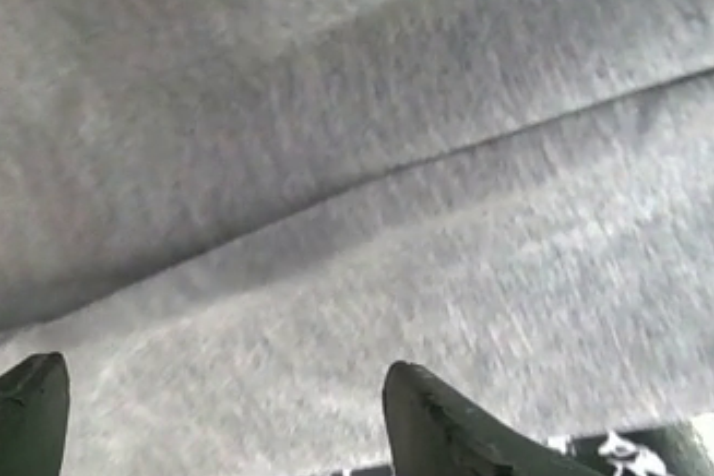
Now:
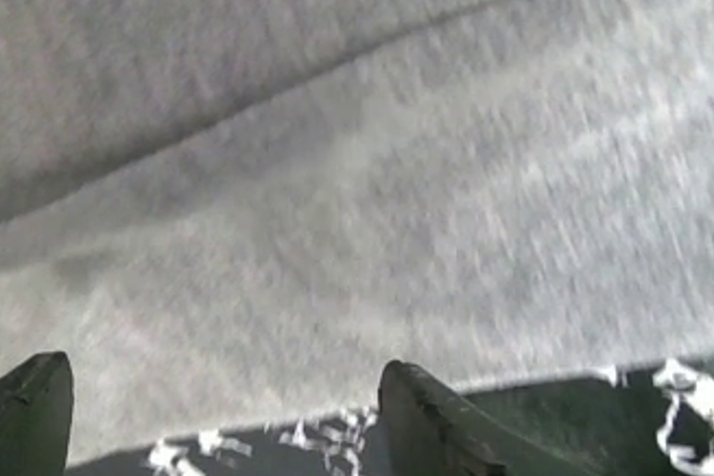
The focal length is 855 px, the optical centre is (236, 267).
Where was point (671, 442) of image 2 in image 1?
out of view
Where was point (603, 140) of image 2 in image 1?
[545, 249]
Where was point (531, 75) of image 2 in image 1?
[477, 210]
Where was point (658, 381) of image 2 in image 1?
[602, 451]
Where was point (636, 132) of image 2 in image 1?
[574, 243]
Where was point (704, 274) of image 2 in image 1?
[639, 360]
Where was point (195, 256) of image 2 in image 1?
[191, 341]
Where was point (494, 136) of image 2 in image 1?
[449, 246]
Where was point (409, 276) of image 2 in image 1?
[381, 360]
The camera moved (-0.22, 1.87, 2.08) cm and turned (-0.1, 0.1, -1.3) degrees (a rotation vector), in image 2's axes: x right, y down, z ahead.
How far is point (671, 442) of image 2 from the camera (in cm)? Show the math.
Match in image 1: out of view, so can't triangulate
Depth by eye: about 17.2 cm
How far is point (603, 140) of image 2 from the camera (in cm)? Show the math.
Match in image 1: (545, 249)
Lens distortion: small
Corrected for the turn = (545, 249) rotated by (0.1, -0.1, 1.3) degrees = (544, 255)
Shift in y = 255 - 140 = 115 px
Pixels from centre = 255 - 267 = -12 px
Depth = (focal length * move down - pixels from centre * move ahead) / shift = (855 * 1.87 - (-12) * 2.08) / 115 = (1598.85 - (-24.96)) / 115 = 1623.81 / 115 = 14.1 cm
